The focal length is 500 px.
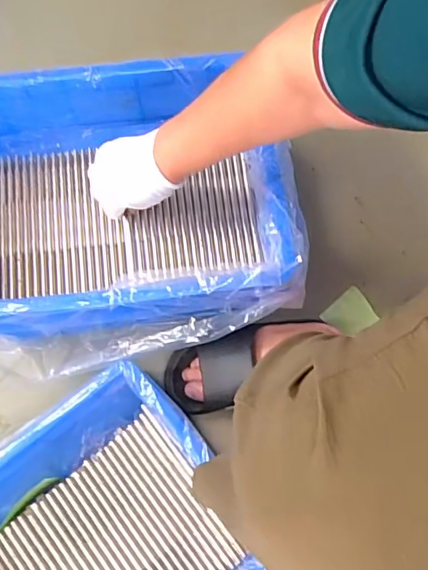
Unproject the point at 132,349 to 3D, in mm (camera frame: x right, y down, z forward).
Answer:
(-104, 82, 633)

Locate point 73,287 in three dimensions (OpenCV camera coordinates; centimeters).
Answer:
(-17.9, 0.3, 62.6)

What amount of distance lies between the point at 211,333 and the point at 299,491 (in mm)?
332

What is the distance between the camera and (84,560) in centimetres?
62.2

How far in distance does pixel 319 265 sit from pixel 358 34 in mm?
541

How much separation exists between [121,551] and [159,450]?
0.416ft

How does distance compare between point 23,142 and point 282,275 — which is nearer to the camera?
point 282,275

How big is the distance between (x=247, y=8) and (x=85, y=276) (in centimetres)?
83.6

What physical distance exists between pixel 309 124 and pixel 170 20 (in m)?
0.890

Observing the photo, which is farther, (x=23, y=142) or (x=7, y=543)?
(x=23, y=142)

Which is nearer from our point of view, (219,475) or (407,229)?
(219,475)

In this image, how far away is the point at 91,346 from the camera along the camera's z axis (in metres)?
0.643

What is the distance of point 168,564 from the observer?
2.065 ft

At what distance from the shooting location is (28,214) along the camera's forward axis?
2.053 feet

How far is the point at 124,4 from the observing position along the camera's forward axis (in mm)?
1067

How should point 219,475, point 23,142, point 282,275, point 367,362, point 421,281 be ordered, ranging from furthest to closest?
point 421,281 > point 23,142 > point 282,275 > point 219,475 > point 367,362

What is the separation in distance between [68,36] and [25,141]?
538 mm

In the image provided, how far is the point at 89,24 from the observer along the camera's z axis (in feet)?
3.543

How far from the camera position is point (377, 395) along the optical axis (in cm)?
30.5

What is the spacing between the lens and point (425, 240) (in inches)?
29.85

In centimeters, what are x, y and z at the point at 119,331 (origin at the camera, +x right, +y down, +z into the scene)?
(-12.3, 6.0, 64.3)

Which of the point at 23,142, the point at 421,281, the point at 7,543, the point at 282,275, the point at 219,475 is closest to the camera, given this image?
the point at 219,475

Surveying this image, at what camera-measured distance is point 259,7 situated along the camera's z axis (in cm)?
112.2
